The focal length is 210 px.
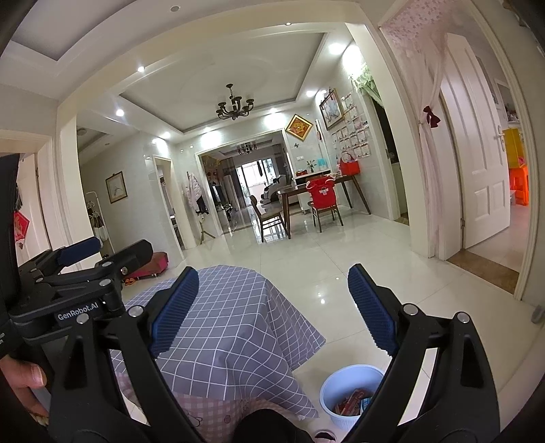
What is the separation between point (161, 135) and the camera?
3.627m

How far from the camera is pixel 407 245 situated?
70.35 inches

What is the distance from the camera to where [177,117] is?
3.372 meters

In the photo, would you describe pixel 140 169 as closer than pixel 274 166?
Yes

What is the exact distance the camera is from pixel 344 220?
3.300m

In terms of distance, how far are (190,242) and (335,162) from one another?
347.3 centimetres

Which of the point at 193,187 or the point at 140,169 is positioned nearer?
the point at 140,169

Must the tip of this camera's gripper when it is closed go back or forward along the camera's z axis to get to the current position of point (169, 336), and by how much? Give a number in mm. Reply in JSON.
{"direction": "back", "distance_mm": 57}

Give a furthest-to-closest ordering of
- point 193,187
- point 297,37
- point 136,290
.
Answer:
1. point 193,187
2. point 136,290
3. point 297,37

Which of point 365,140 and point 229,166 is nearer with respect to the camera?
point 365,140

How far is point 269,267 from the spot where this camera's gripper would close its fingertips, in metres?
2.331

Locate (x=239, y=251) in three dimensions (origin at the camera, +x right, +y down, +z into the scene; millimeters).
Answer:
(-547, 664, 3273)

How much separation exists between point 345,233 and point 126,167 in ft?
12.119

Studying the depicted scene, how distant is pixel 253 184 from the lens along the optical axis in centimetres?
504.5

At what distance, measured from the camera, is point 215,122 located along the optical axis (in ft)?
13.488

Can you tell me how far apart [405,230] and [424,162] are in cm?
116.9

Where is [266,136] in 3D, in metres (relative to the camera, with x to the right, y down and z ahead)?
(-0.178, -1.761, 4.812)

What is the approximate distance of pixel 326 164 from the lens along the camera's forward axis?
4618mm

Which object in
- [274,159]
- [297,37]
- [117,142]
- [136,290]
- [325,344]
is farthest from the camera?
[274,159]

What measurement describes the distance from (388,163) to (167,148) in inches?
164.11

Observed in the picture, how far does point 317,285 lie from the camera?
1.679m

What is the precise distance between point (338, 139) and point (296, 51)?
1813 mm

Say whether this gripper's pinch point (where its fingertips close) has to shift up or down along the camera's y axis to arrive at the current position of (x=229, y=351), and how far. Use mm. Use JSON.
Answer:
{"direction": "down", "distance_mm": 246}

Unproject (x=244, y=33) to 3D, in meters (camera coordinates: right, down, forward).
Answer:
(-0.292, -1.786, 1.548)

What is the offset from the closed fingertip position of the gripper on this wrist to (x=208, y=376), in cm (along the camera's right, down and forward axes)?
(-12.5, 27.9, 16.0)

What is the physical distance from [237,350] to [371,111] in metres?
2.884

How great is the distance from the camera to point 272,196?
16.293 feet
